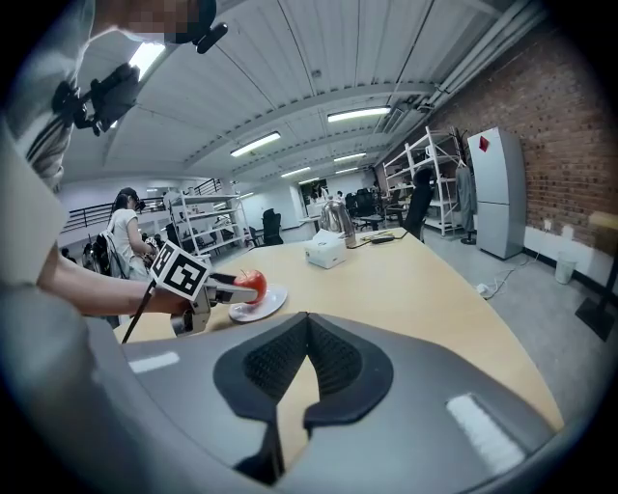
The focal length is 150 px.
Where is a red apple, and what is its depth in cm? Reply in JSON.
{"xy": [254, 280], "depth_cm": 31.3}
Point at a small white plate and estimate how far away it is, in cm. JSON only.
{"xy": [243, 313], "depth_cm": 31.2}
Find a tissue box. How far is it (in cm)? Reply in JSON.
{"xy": [324, 251], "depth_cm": 44.7}
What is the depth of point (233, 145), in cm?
286.1
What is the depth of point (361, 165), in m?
4.747
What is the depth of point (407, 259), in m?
0.387
